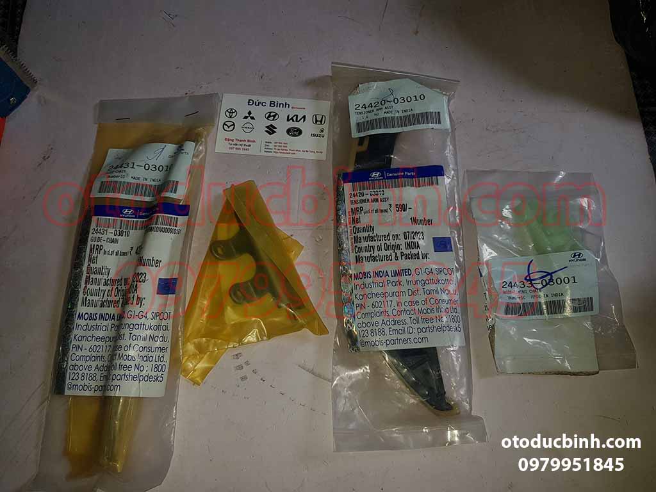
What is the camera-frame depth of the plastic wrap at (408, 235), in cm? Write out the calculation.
Edges: (386, 70), (411, 449)
Actual span parallel to the image plane ≈ 28.7 cm
Span in pixels = √((411 - 386)² + (449 - 70)²) = 380 px
Focal length ≈ 490 px
Distance = focal length × actual span / span in pixels = 490 × 28.7 / 380 = 37.0 cm
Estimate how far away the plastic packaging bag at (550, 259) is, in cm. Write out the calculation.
Edges: (537, 171), (568, 375)
Actual span parallel to the image plane ≈ 15.4 cm
Span in pixels = √((568 - 537)² + (375 - 171)²) = 206 px
Distance = focal length × actual span / span in pixels = 490 × 15.4 / 206 = 36.6 cm
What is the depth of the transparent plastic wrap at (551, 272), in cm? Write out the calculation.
Edges: (535, 171), (566, 375)
Actual span parallel to the image plane ≈ 15.4 cm
Span in pixels = √((566 - 535)² + (375 - 171)²) = 206 px
Distance = focal length × actual span / span in pixels = 490 × 15.4 / 206 = 36.6 cm
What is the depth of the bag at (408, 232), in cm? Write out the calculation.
Edges: (408, 72), (408, 449)
Actual span parallel to the image plane ≈ 28.5 cm
Span in pixels = 449 - 72 = 377 px
Distance = focal length × actual span / span in pixels = 490 × 28.5 / 377 = 37.0 cm
